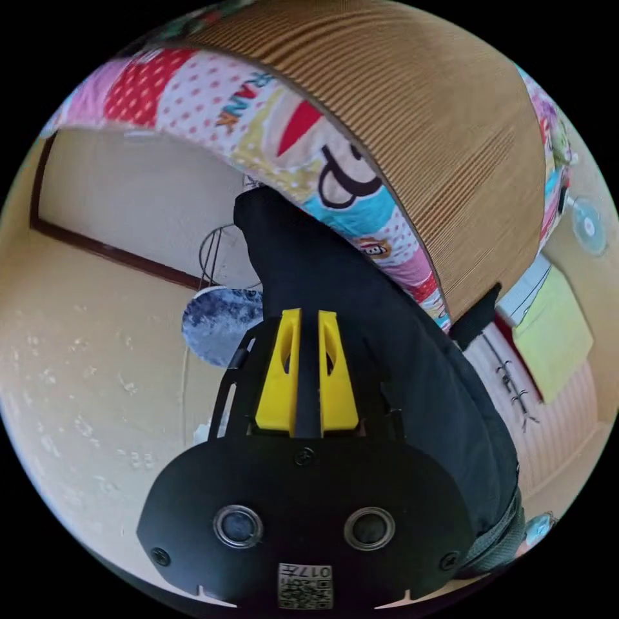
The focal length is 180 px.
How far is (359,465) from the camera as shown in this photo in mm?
43

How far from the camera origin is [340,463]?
0.144ft

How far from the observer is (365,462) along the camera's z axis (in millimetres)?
43

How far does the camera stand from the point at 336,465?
43 mm
